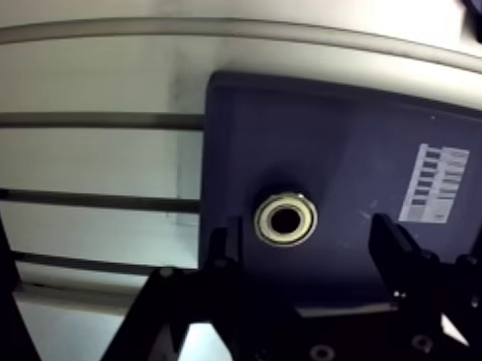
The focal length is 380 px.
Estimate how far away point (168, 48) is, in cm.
17.6
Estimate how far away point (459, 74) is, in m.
0.18
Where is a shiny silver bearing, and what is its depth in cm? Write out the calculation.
Location: (285, 217)
Edges: (253, 220), (317, 220)
Span in pixels = 317 - 253 = 64 px
True span ≈ 3.4 cm
Distance = focal length * true span / span in pixels = 380 * 3.4 / 64 = 20.2 cm
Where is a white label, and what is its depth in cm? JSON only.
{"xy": [439, 165], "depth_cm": 19.9}
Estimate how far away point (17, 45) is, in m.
0.17
